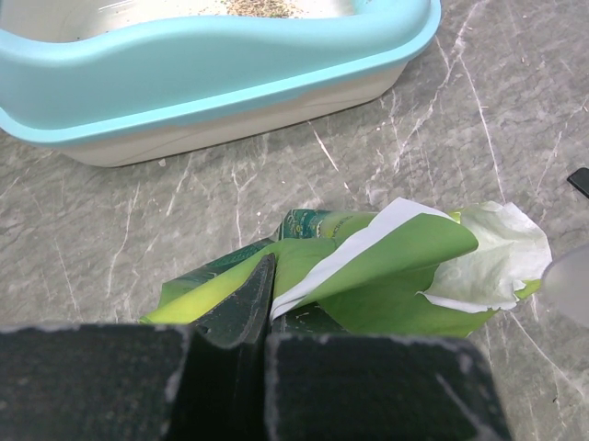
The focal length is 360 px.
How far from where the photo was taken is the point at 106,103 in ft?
1.04

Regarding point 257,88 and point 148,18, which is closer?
point 257,88

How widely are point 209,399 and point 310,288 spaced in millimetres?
60

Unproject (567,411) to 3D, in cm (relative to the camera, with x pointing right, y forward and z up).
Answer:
(24.0, 31.2, -16.5)

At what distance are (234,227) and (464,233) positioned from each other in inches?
11.52

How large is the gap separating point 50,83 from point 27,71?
16mm

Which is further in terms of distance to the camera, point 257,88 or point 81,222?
point 81,222

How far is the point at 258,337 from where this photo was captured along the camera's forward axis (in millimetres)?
72

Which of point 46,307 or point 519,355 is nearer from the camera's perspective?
point 519,355

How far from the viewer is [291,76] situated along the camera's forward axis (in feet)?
1.12

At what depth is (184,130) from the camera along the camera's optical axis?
0.37 meters

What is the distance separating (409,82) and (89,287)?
440 mm

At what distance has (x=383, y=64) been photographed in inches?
13.56

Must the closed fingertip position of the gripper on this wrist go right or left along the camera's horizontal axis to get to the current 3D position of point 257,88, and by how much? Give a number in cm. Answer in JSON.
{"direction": "left", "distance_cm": 2.8}

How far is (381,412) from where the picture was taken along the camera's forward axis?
0.03 meters

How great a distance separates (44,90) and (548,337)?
1.633 feet

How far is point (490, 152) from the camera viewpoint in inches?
16.05

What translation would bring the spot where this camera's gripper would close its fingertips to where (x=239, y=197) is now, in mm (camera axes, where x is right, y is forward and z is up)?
(-54, 255, 47)

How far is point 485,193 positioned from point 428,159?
71mm

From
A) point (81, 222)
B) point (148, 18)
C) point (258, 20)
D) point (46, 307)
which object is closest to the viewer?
point (258, 20)

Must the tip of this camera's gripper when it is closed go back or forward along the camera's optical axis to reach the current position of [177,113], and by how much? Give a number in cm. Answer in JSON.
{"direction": "forward", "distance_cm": 18.3}

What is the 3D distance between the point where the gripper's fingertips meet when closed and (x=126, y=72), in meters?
0.24

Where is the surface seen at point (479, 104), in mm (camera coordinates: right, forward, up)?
(225, 432, 144)

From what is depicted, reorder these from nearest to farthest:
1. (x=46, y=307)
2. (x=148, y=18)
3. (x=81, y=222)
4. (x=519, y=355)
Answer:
(x=519, y=355) → (x=46, y=307) → (x=81, y=222) → (x=148, y=18)

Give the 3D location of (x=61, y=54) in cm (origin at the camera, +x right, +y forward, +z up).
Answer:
(-18.2, 27.8, 13.2)

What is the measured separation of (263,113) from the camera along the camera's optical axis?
381mm

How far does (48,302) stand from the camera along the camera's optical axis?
372mm
